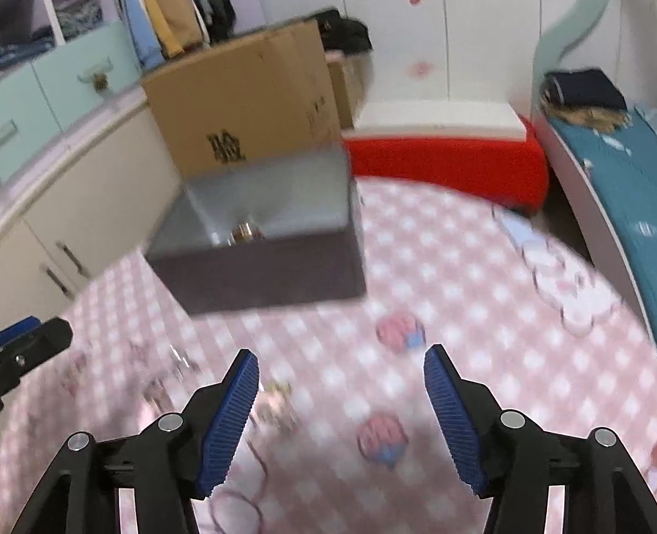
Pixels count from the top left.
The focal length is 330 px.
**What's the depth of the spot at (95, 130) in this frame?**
71.4 centimeters

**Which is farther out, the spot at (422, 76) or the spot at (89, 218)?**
the spot at (422, 76)

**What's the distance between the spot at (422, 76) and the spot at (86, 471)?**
152.6 centimeters

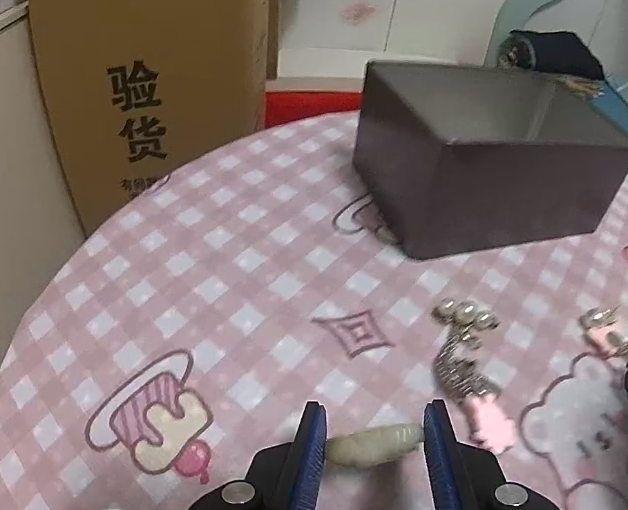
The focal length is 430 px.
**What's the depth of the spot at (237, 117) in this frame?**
80.4 centimeters

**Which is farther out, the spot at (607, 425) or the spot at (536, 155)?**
the spot at (536, 155)

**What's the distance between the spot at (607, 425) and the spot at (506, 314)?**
7.2 centimeters

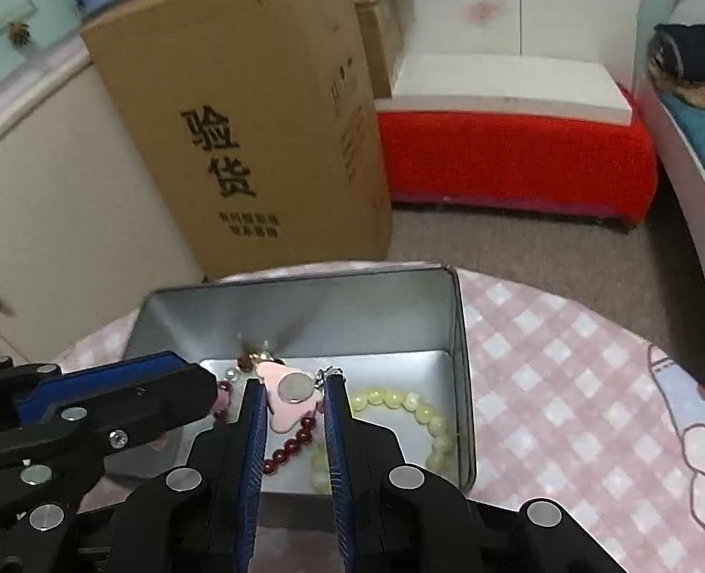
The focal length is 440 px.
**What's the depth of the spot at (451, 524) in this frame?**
6.7 centimeters

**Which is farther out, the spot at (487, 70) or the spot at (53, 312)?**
the spot at (487, 70)

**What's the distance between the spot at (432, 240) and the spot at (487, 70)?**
52.4 centimeters

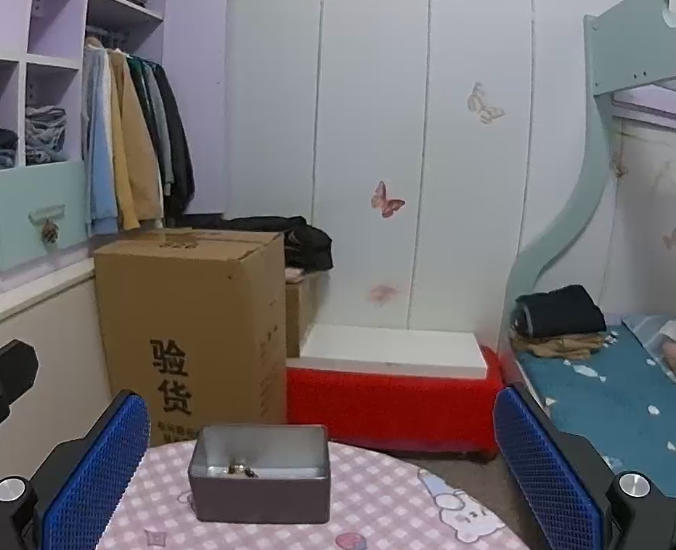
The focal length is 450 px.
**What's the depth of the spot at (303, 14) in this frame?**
149.1 centimeters

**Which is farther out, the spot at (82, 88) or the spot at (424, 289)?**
the spot at (424, 289)

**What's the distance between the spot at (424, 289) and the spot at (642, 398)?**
92.0 centimeters

